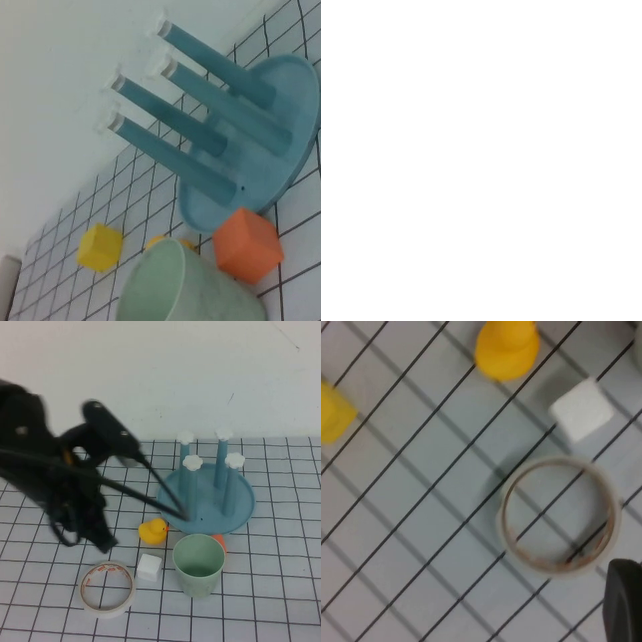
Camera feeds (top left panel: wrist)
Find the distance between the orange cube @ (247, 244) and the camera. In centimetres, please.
The orange cube @ (247, 244) sits about 40.7 centimetres away.
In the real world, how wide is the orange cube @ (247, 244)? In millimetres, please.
Roughly 47 millimetres.
